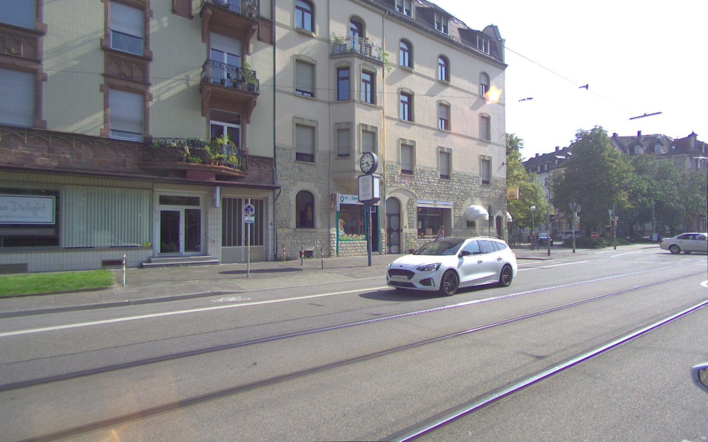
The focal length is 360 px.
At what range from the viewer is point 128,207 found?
589 inches

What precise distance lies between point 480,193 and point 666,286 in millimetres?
20143

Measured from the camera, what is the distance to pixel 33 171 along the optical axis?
13.2 metres

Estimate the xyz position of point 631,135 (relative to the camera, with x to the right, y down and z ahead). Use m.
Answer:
(56.86, -17.54, 75.27)

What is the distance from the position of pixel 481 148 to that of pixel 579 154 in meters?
19.7

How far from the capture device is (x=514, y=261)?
1125 cm

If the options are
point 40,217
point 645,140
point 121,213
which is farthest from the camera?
point 645,140

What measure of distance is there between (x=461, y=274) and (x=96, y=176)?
14198 millimetres

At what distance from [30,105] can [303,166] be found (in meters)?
11.2

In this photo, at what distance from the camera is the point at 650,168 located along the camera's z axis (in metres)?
56.3

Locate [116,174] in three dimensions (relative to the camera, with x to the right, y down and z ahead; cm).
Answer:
(-929, -183, 1403)

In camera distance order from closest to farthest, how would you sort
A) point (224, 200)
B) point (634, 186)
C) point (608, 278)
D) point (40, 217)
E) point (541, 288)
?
point (541, 288) < point (608, 278) < point (40, 217) < point (224, 200) < point (634, 186)

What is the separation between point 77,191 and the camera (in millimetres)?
14018

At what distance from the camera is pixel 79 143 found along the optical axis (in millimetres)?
14036

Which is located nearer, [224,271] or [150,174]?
[224,271]

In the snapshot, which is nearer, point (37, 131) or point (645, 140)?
point (37, 131)

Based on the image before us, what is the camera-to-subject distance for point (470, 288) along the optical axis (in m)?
9.57

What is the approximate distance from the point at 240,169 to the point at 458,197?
54.8ft

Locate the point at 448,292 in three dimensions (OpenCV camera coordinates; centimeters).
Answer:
(232, 168, 919)

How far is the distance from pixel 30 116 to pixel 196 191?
6235 mm

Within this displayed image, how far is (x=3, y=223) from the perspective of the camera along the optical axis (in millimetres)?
15116

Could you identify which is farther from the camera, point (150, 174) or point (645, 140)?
point (645, 140)

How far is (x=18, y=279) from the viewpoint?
31.8 ft
